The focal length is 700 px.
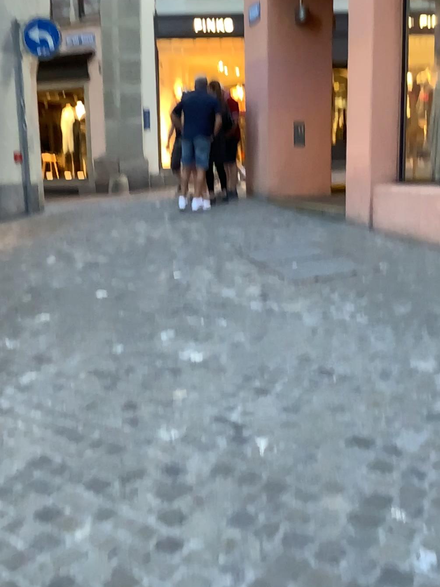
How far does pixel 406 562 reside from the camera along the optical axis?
1964 mm

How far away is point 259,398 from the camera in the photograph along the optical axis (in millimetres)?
3208

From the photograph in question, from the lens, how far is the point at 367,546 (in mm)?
2052

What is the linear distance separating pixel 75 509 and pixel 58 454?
0.47 metres

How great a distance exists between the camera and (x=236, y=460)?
264 centimetres

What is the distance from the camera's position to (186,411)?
3.13m

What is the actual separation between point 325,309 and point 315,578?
278 cm

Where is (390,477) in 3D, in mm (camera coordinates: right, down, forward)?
(577, 621, 2409)

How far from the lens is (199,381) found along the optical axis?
3.47 meters

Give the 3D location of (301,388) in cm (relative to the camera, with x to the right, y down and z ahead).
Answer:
(38, 44, 327)

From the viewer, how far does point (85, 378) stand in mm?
3660

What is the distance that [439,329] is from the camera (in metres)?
3.99

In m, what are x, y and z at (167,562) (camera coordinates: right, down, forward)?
(-0.15, 0.78, 2.06)

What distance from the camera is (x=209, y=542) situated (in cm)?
214
